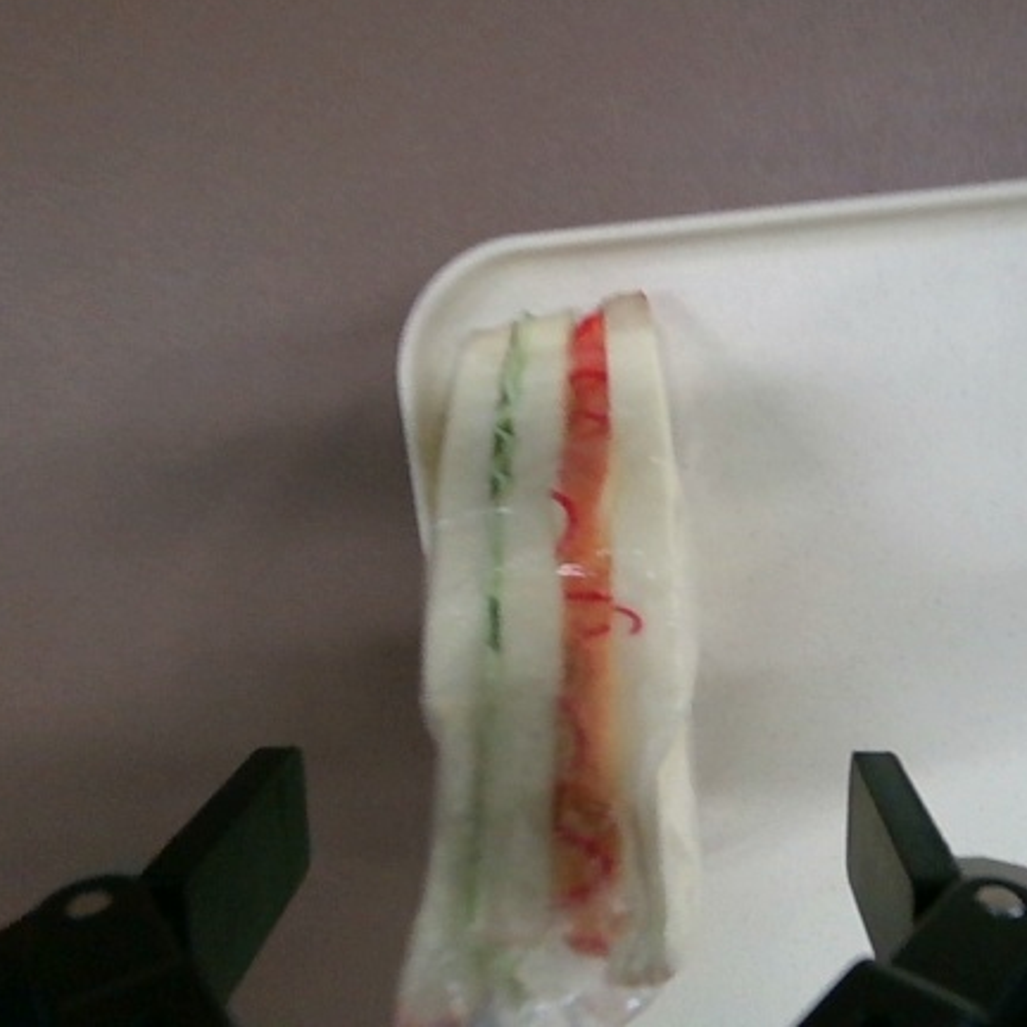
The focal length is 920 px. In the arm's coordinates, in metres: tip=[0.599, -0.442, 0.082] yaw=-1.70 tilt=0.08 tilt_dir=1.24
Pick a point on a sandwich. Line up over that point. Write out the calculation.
Sandwich: at (564, 683)
Going straight down, the gripper lands at: (585, 760)
Gap right in the image ≈ -0.004 m
Gap up in the image ≈ 0.013 m
Image right, in the arm's axes = (cos(yaw), sin(yaw)) = (cos(-1.70), sin(-1.70)) = (-0.129, -0.992)
Image up, in the arm's axes = (-sin(yaw), cos(yaw)) = (0.992, -0.129)
Move = gap right * image right + gap up * image up = -0.004 * (-0.129, -0.992) + 0.013 * (0.992, -0.129) = (0.013, 0.002) m
New position = tip + move = (0.599, -0.442) + (0.013, 0.002) = (0.612, -0.440) m
Distance to move = sqrt(0.013^2 + 0.002^2) = 0.013 m
Lined up already (within 0.02 m)? 0.013 < 0.02, so yes
